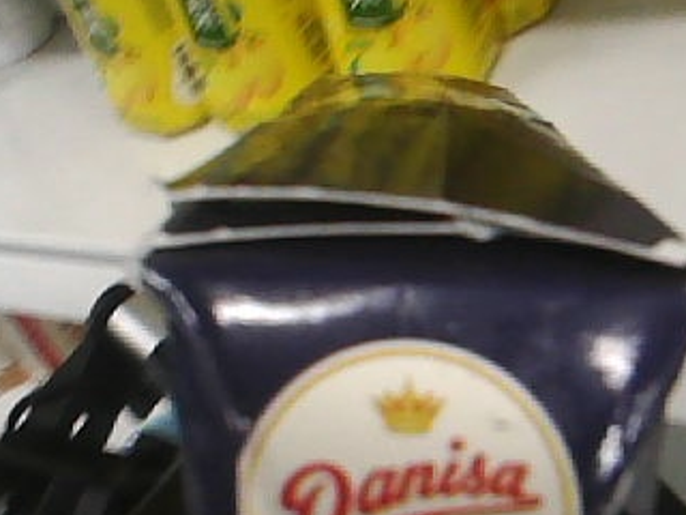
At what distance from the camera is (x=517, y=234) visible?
78 mm

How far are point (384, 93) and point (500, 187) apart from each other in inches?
1.51

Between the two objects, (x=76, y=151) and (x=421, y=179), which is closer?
(x=421, y=179)

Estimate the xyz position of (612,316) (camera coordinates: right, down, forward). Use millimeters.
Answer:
(19, 4, 74)

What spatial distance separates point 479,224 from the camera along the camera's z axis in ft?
0.26

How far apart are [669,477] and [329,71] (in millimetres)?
336

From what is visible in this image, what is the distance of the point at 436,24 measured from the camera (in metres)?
0.41

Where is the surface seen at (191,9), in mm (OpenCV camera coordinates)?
(-64, -105, 451)

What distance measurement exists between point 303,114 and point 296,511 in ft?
0.17

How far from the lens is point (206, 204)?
8.5 cm

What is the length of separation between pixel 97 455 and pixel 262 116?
0.16 m

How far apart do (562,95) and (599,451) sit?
36.6 cm

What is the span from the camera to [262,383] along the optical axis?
2.86 inches

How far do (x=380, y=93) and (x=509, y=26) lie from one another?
0.36 m

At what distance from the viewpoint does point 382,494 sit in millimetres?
71

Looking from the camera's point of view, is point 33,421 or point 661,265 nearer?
point 661,265

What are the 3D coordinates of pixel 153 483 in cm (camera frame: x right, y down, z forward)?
(-6.5, 7.8, 37.3)

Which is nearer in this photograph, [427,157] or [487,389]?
[487,389]

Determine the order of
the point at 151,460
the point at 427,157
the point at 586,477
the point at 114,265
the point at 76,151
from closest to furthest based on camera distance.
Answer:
the point at 586,477
the point at 427,157
the point at 151,460
the point at 114,265
the point at 76,151

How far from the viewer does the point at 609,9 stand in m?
0.46

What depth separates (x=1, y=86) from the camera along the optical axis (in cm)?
64.9

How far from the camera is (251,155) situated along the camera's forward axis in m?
0.10

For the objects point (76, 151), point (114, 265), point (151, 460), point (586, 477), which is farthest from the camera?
point (76, 151)
